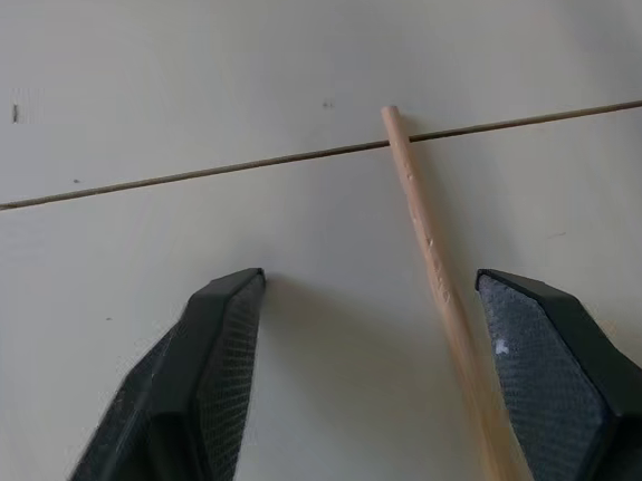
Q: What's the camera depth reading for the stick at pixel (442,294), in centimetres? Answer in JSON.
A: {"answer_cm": 10.6}
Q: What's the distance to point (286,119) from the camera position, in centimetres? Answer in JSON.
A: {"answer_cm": 12.3}
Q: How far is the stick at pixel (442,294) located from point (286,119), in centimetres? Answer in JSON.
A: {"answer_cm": 6.3}
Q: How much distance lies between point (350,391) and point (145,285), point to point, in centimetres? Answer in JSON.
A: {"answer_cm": 5.5}
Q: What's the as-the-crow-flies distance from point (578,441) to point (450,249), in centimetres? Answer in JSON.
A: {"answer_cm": 5.8}
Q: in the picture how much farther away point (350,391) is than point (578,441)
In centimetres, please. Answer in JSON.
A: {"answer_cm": 3.7}
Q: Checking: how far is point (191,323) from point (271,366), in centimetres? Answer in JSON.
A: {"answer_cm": 3.3}
